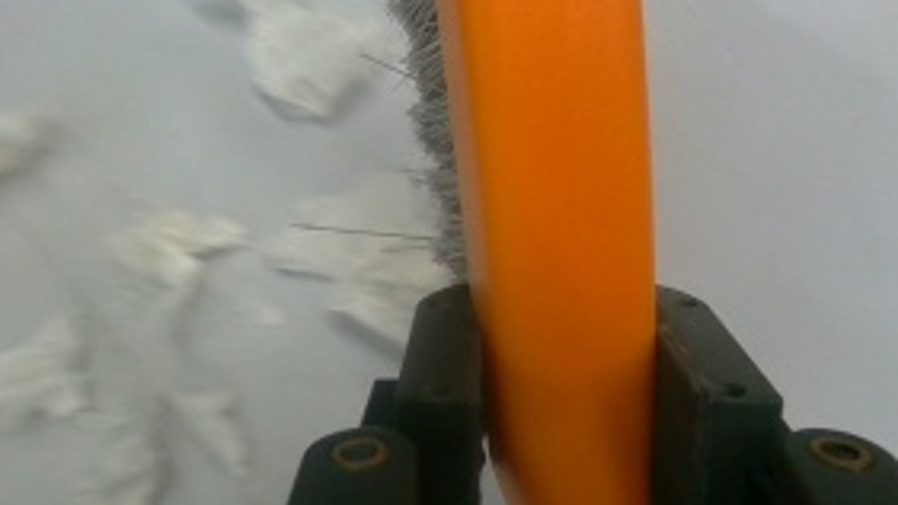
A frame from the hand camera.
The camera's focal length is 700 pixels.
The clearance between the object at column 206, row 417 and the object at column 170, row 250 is 0.031 m.
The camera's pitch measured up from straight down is 23 degrees.
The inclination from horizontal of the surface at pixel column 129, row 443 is 4 degrees.
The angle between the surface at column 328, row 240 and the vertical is 85 degrees.
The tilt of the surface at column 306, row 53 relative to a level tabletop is 6 degrees.
